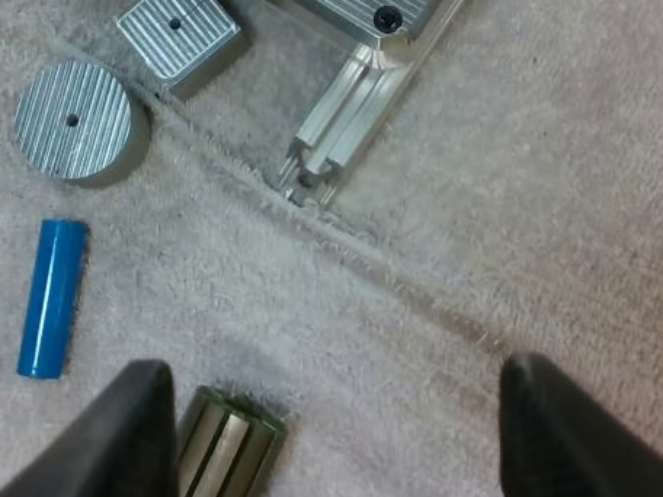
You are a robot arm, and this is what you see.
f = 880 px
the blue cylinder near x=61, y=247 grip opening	0.018 meters
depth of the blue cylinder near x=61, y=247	0.363 meters
